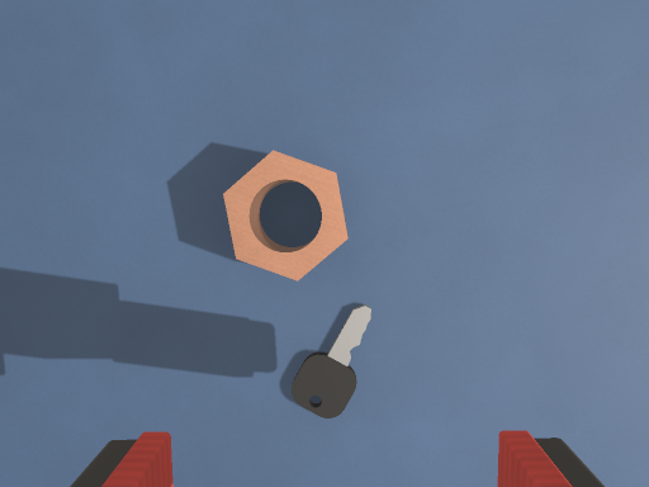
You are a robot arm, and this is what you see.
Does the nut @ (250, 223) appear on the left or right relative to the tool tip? left
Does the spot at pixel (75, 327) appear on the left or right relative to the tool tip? left
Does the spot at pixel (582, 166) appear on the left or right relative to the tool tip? right
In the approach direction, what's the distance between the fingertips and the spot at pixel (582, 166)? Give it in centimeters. roughly 5 centimeters
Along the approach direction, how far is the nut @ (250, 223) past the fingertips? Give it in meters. roughly 0.04 meters
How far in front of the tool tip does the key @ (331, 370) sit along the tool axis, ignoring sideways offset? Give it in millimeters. roughly 51 millimeters
